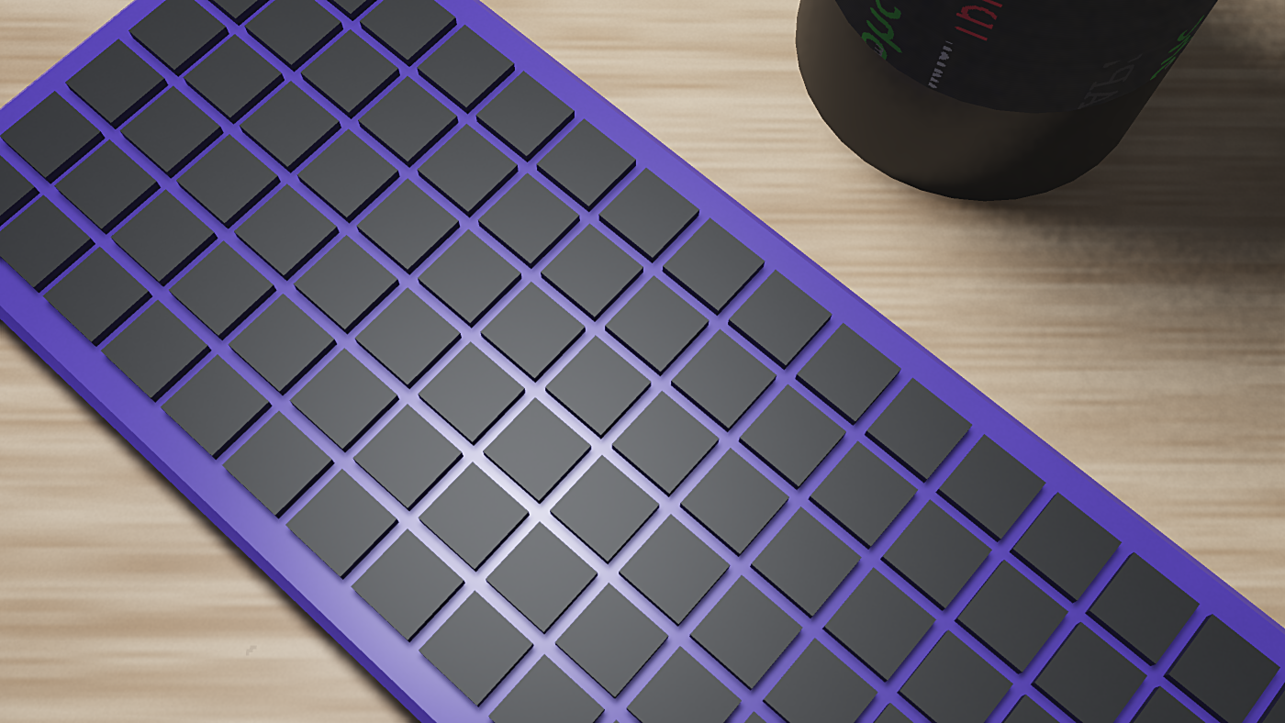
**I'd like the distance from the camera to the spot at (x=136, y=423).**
The depth is 28.3 centimetres.

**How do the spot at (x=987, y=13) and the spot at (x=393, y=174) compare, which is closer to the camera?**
The closer one is the spot at (x=987, y=13).

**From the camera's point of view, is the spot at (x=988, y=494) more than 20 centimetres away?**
Yep

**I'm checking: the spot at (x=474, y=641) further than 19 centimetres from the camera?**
Yep

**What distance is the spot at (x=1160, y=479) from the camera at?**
I'd estimate 29.7 centimetres.

